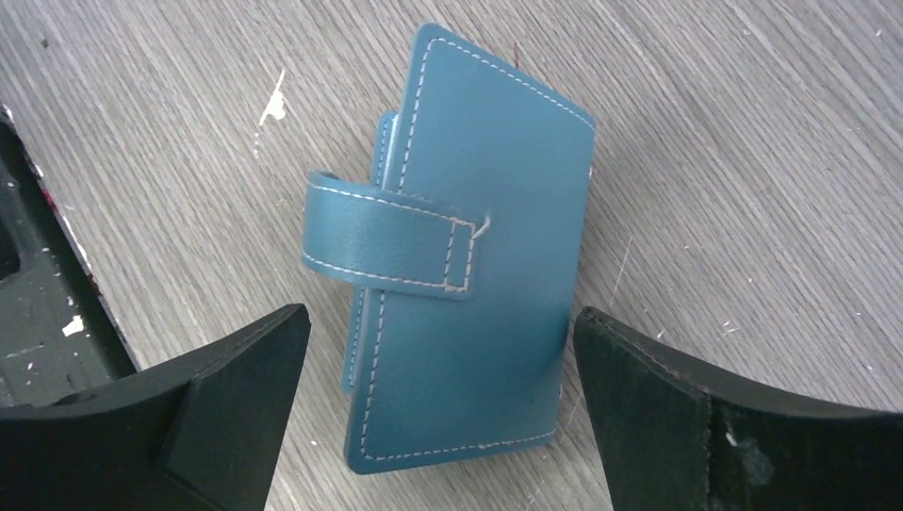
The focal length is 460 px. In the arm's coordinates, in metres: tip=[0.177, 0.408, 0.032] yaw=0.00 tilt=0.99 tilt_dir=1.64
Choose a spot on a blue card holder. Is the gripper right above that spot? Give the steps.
Blue card holder: at (490, 319)
Spot straight below the gripper: (436, 317)
Offset right in the picture ≈ 0.017 m
Offset up in the picture ≈ -0.001 m
Picture right, in the arm's axes = (cos(yaw), sin(yaw)) = (cos(0.00), sin(0.00)) = (1.000, 0.000)
Picture up, in the arm's axes = (-sin(yaw), cos(yaw)) = (0.000, 1.000)
Move = offset right × picture right + offset up × picture up = 0.017 × (1.000, 0.000) + (-0.001) × (0.000, 1.000) = (0.017, -0.001) m
Target = tip + move = (0.177, 0.408) + (0.017, -0.001) = (0.194, 0.407) m
Length of the move = √(0.017² + (-0.001)²) = 0.017 m
Lined up (within 0.02 m)? 0.017 < 0.02, so yes
